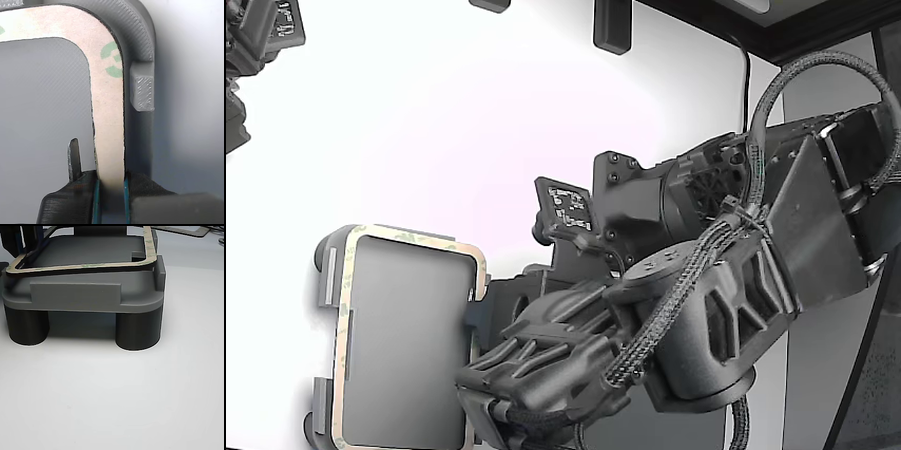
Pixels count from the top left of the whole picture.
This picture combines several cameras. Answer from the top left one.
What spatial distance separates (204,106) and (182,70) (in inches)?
0.98

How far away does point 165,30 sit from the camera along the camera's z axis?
164mm

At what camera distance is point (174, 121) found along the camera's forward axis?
0.184m

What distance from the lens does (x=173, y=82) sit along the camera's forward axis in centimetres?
17.5

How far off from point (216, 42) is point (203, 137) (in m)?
0.058

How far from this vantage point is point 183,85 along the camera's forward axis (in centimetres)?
17.5

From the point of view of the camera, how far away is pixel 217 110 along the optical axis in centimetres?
17.8

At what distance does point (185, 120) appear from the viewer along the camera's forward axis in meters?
0.183

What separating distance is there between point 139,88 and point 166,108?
0.073m

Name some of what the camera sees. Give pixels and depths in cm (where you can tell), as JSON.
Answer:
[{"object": "frame strip", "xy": [108, 117]}, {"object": "holder", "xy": [142, 93], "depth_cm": 11.3}]

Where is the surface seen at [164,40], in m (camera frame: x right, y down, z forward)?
(0.028, -0.039, 0.166)

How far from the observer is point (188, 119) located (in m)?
0.183

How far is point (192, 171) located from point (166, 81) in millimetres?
62

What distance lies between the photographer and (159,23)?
0.535 ft

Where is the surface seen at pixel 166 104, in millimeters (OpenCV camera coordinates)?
(31, -4, 180)
